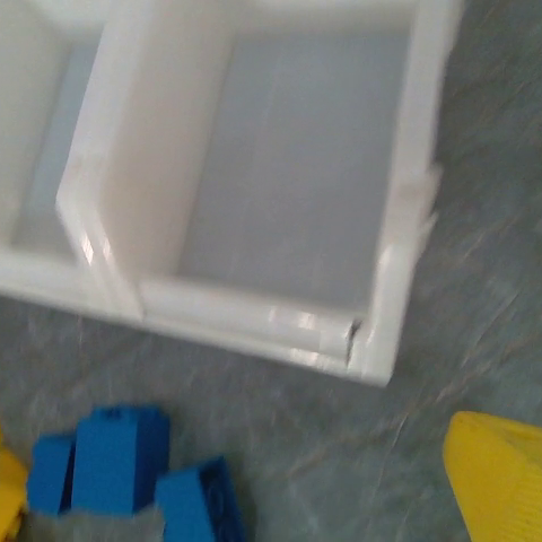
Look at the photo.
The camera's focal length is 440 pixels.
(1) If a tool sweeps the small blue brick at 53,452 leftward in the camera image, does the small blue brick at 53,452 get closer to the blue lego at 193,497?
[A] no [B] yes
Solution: [A]
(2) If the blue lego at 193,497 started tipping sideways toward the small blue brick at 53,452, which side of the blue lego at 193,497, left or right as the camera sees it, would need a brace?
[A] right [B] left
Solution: [B]
